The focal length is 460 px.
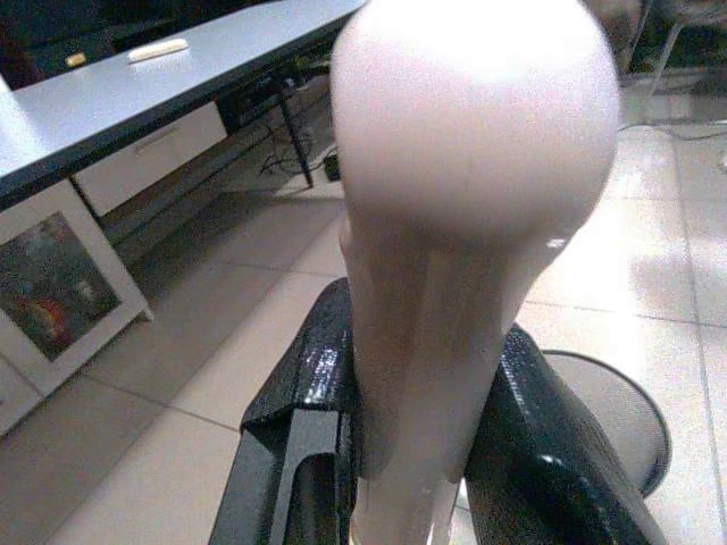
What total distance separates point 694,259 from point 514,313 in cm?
120.8

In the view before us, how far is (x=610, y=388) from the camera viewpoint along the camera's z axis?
2.007 ft

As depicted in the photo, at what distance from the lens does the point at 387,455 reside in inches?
2.77

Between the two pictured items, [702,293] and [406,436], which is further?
[702,293]

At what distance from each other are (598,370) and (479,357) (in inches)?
24.85

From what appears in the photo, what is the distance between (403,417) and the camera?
0.063 m

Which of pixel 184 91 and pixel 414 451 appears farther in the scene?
pixel 184 91

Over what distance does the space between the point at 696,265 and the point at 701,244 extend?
0.080 meters

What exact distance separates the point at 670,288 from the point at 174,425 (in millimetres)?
1086

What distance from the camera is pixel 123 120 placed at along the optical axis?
1.708 ft

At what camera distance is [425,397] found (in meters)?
0.060

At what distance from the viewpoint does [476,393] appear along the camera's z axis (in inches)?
2.43

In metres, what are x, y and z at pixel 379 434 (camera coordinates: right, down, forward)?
(0.002, 0.024, 0.068)

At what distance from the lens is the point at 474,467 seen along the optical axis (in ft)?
0.225

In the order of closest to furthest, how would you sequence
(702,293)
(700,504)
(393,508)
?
1. (393,508)
2. (700,504)
3. (702,293)

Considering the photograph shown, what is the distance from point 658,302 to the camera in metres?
0.966

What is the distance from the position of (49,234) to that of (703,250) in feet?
4.878

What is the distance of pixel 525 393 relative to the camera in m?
0.060

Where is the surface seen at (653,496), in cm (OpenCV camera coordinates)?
(43.0, 34.0, 70.1)

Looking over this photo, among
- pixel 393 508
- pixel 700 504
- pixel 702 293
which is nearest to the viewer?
pixel 393 508

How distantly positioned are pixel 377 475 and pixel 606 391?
64.2 centimetres

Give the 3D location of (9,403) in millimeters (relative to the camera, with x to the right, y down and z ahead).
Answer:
(-808, 295, 1035)
